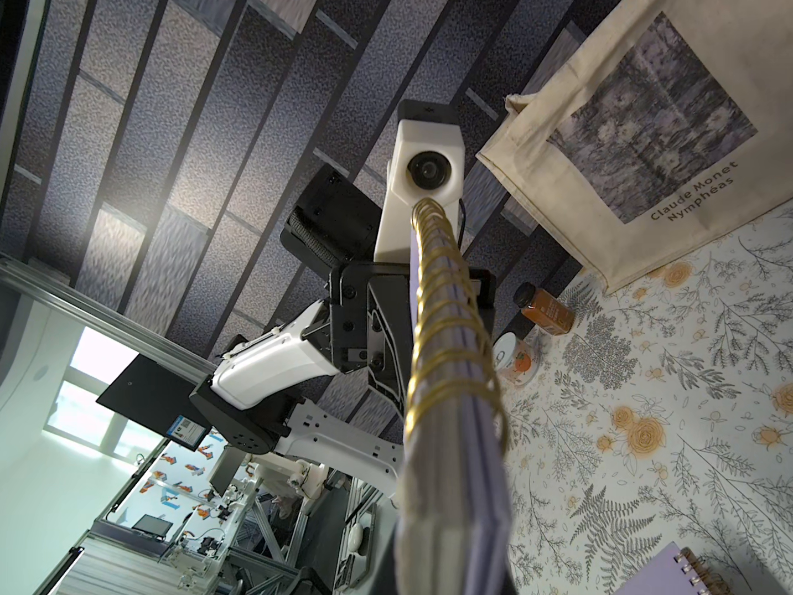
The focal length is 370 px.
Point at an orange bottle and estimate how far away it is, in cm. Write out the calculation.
Position in the image: (536, 301)
Endpoints: (517, 290), (571, 329)
Size in pixels = sqrt((571 - 517)^2 + (329 - 290)^2) = 67 px
Physical size ≈ 11.5 cm
Depth = focal length * physical size / size in pixels = 370 * 11.5 / 67 = 63.5 cm
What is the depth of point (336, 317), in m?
0.225
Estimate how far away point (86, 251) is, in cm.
71.1
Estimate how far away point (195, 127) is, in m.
0.634
